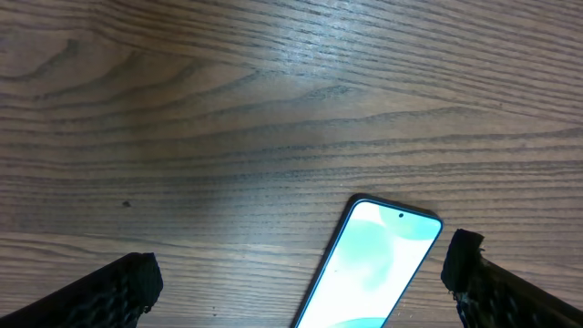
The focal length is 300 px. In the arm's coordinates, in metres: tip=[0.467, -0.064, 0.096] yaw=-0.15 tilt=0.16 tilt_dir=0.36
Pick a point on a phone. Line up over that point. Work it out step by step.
Phone: pixel (387, 231)
Going straight down, the gripper lands at: (268, 159)
Offset right in the image ≈ 0.084 m
Offset up in the image ≈ -0.056 m
Image right, in the arm's axes = (cos(yaw), sin(yaw)) = (cos(-0.15), sin(-0.15)) = (0.989, -0.149)
Image up, in the arm's axes = (-sin(yaw), cos(yaw)) = (0.149, 0.989)
Move = offset right × image right + offset up × image up = 0.084 × (0.989, -0.149) + (-0.056) × (0.149, 0.989) = (0.075, -0.068) m
Goal = tip + move = (0.467, -0.064) + (0.075, -0.068) = (0.542, -0.132) m
Distance to move = √(0.075² + (-0.068)²) = 0.101 m
Lined up before the move (within 0.02 m)? 0.101 ≥ 0.02, so no
